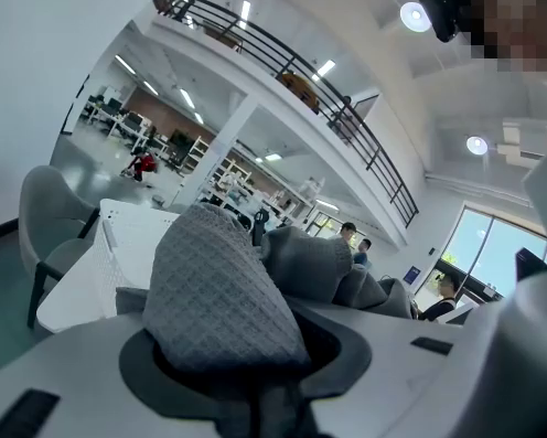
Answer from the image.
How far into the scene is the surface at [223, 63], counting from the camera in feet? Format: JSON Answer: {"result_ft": 6.6}
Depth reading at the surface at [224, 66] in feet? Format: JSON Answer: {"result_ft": 6.6}
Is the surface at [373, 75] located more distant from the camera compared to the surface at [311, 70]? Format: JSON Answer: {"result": true}
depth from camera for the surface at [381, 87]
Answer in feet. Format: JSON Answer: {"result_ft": 10.5}
